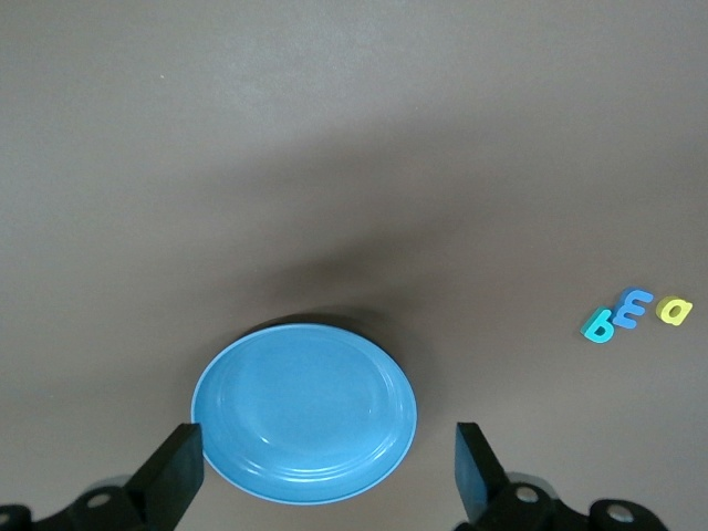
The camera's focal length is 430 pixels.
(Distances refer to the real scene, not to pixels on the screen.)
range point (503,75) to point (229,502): 466 millimeters
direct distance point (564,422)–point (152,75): 470 millimeters
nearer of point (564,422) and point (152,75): point (152,75)
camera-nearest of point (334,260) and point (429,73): point (429,73)
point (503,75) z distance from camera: 308 millimeters
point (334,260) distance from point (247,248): 71 millimeters
